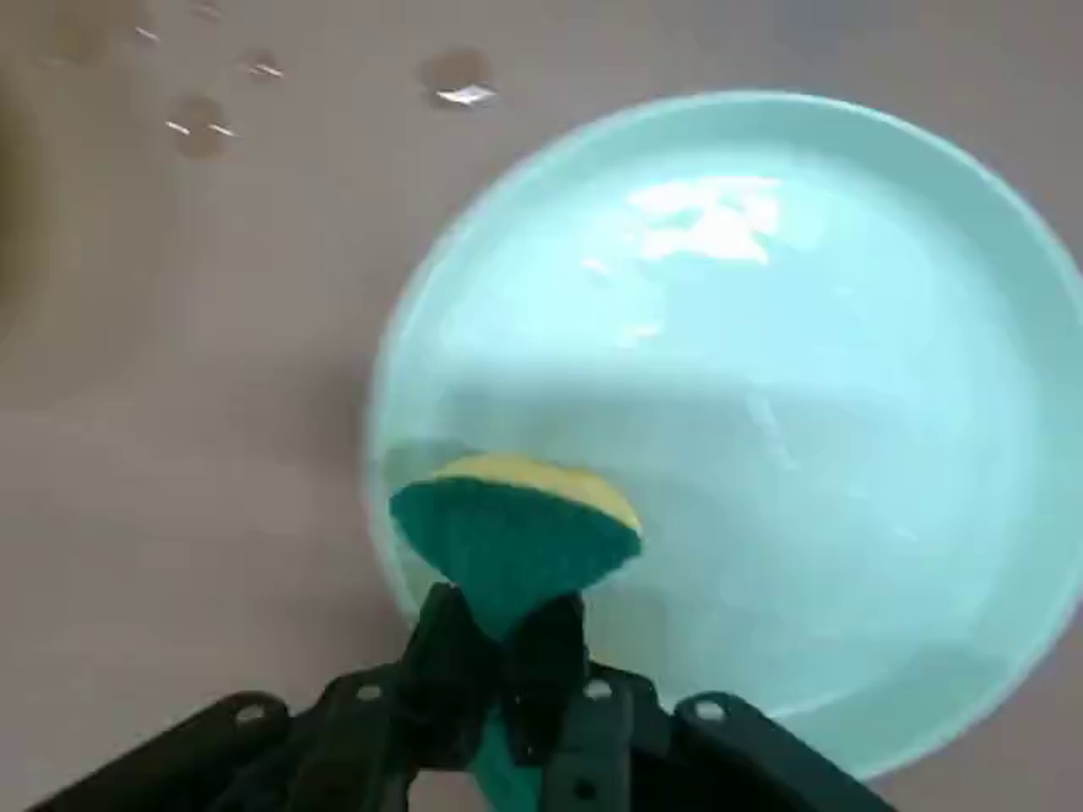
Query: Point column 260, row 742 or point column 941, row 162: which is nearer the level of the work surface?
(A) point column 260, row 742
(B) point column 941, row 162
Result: (B)
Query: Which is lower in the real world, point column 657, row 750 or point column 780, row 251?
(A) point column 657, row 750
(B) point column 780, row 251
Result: (B)
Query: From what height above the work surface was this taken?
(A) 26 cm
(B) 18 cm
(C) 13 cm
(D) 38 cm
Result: (B)
